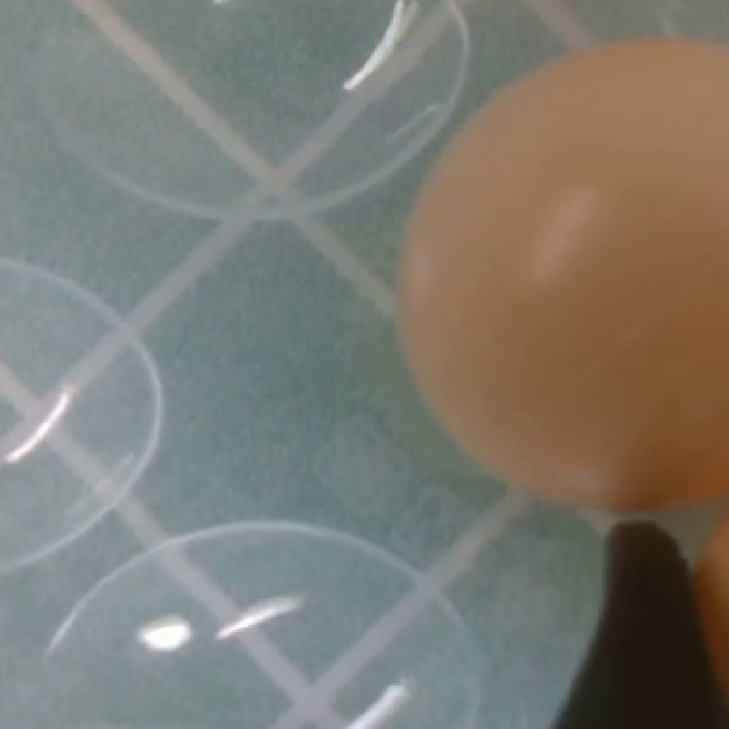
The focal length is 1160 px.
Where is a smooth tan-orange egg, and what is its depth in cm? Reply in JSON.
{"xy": [644, 258], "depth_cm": 9.8}
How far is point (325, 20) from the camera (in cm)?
14.2
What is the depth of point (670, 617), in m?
0.10
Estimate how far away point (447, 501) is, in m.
0.14
